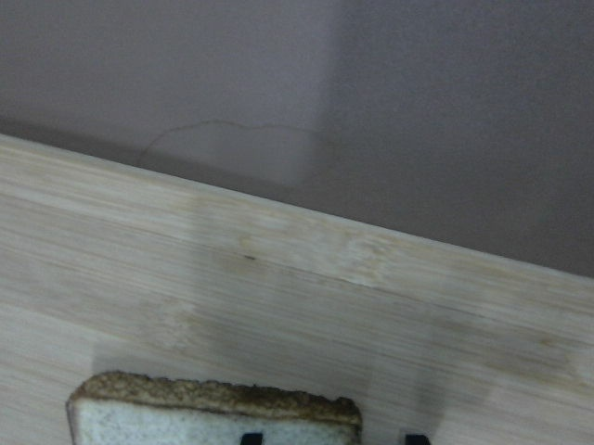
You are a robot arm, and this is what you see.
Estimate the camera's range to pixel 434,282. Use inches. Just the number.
5.7
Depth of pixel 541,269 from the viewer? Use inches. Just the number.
5.5
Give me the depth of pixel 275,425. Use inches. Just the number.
5.8
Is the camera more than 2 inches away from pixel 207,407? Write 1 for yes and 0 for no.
1
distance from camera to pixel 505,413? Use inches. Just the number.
5.9
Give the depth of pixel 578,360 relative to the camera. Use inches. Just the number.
5.6
